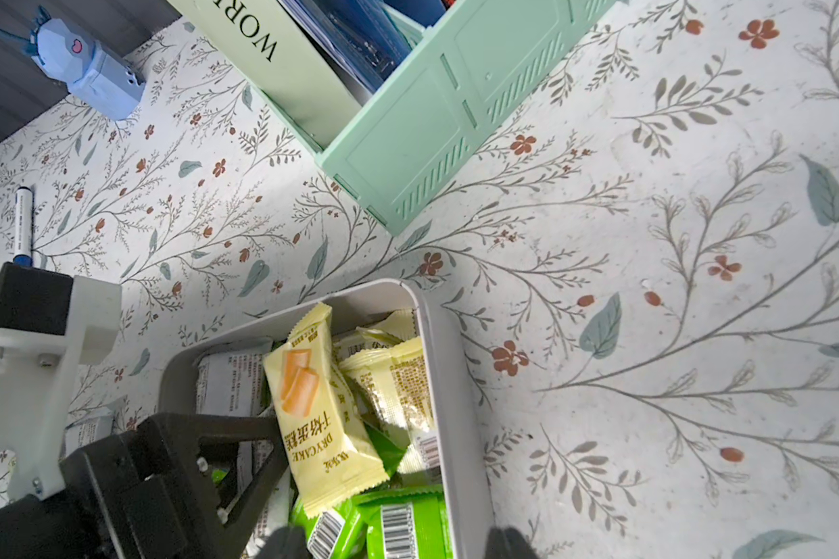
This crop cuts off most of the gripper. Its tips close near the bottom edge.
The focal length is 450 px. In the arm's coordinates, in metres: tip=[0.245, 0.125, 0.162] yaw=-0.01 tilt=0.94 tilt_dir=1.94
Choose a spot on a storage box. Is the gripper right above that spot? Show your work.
Storage box: pixel (362, 304)
Going straight down, the gripper lands at: (545, 515)
Error right in the picture ≈ -0.081 m
Error up in the picture ≈ 0.101 m
Picture right, in the arm's axes = (cos(yaw), sin(yaw)) = (cos(-0.01), sin(-0.01)) = (1.000, -0.010)
Picture up, in the arm's axes = (-sin(yaw), cos(yaw)) = (0.010, 1.000)
Move = error right × picture right + error up × picture up = -0.081 × (1.000, -0.010) + 0.101 × (0.010, 1.000) = (-0.080, 0.102) m
Goal = tip + move = (0.245, 0.125) + (-0.080, 0.102) = (0.165, 0.227) m
Distance to move = √((-0.080)² + 0.102²) = 0.130 m
Lined up (within 0.02 m)? 0.130 ≥ 0.02, so no
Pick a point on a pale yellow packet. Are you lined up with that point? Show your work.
Pale yellow packet: pixel (335, 464)
Going straight down, the gripper lands at: (545, 515)
Error right in the picture ≈ -0.080 m
Error up in the picture ≈ 0.020 m
Picture right, in the arm's axes = (cos(yaw), sin(yaw)) = (cos(-0.01), sin(-0.01)) = (1.000, -0.010)
Picture up, in the arm's axes = (-sin(yaw), cos(yaw)) = (0.010, 1.000)
Move = error right × picture right + error up × picture up = -0.080 × (1.000, -0.010) + 0.020 × (0.010, 1.000) = (-0.080, 0.021) m
Goal = tip + move = (0.245, 0.125) + (-0.080, 0.021) = (0.165, 0.146) m
Distance to move = √((-0.080)² + 0.021²) = 0.083 m
Lined up (within 0.02 m)? 0.083 ≥ 0.02, so no
